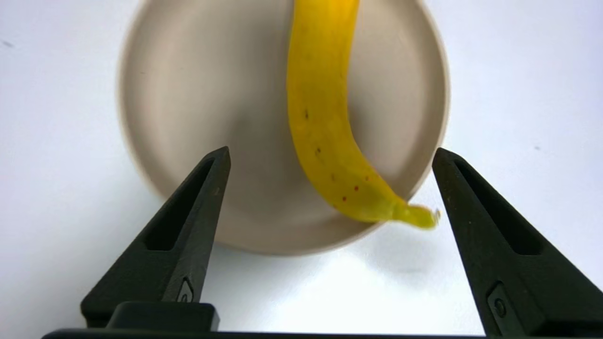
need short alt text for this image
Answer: Banana on a plate between gripper fingers
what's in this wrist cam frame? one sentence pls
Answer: A yellow banana lies on a round, light beige plate on a white surface, with the gripper's two black fingers at the lower left and right.
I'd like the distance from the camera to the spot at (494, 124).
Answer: That's 24.3 centimetres.
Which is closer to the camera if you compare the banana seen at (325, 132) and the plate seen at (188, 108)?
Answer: The nearer one is the banana.
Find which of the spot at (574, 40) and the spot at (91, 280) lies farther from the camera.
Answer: That's the spot at (574, 40).
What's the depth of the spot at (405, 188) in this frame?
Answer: The spot at (405, 188) sits about 21.0 centimetres away.
